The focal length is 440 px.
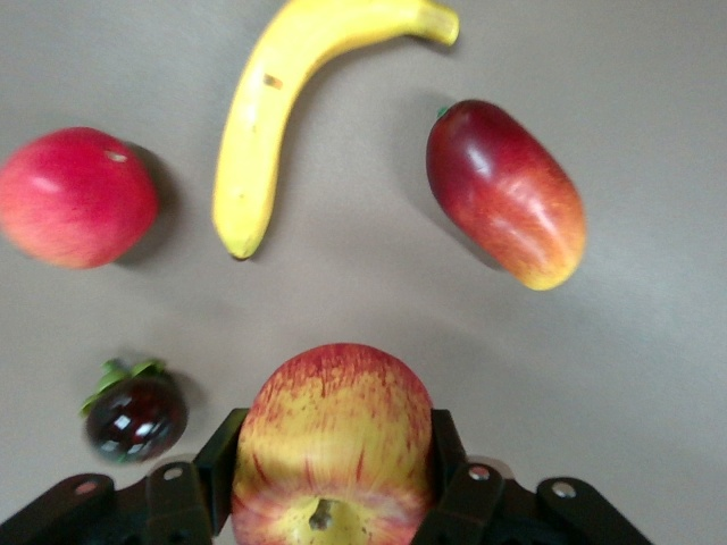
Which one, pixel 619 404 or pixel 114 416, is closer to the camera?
pixel 114 416

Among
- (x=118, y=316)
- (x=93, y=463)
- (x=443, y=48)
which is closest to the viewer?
(x=443, y=48)

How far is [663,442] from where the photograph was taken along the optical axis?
1.077 feet

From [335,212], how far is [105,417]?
194mm

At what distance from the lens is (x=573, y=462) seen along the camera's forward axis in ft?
1.090

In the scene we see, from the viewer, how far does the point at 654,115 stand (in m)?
0.276

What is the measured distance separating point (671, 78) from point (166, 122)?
318 mm

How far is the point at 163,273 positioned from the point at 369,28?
0.204m

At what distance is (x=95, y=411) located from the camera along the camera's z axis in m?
0.275

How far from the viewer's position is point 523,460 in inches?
13.07

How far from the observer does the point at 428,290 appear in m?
0.302

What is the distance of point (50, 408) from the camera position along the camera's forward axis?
0.324 m

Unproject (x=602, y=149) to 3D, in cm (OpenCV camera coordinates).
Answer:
(15.1, -8.2, 28.1)

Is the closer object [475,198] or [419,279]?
[475,198]

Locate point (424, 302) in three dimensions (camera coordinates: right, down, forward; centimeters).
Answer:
(3.9, 1.7, 30.4)

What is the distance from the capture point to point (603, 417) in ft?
1.061

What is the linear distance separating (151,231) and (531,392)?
11.37 inches
